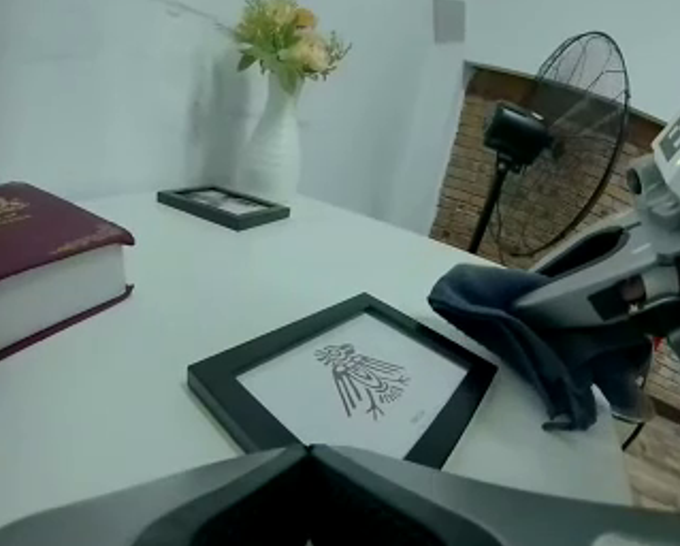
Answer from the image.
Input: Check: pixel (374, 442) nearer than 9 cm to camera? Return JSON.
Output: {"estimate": false}
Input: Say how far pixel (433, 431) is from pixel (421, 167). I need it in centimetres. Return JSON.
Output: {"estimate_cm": 166.5}
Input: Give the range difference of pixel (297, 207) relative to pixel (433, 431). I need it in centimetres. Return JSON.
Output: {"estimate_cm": 37.2}
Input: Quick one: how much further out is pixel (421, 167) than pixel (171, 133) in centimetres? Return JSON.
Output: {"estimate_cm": 119.5}
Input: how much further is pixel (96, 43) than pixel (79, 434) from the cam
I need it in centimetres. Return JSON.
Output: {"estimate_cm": 19.1}
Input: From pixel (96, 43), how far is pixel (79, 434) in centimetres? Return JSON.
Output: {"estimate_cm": 44.6}
